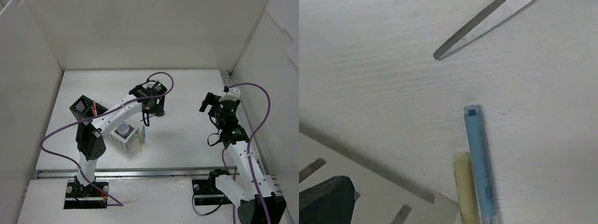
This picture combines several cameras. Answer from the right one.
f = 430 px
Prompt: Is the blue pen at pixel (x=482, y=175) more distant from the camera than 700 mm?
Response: No

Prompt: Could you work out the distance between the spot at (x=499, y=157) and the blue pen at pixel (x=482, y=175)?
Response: Approximately 18 mm

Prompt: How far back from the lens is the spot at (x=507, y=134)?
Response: Approximately 297 mm

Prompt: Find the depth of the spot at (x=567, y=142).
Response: Approximately 291 mm

